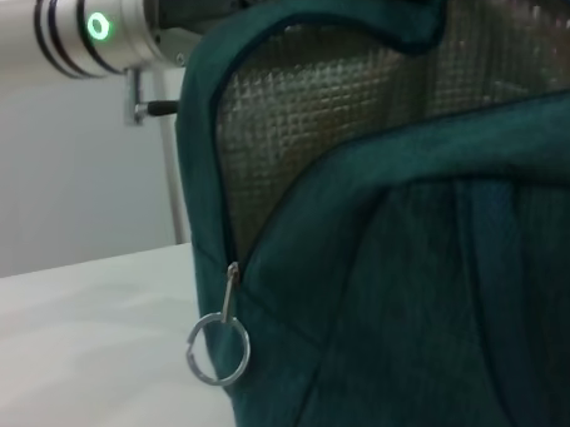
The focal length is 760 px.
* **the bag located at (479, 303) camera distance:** 26.5 centimeters
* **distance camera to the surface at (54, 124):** 131.3 centimeters
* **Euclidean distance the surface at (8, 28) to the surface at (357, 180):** 24.4 centimeters
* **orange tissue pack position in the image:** Orange tissue pack not found
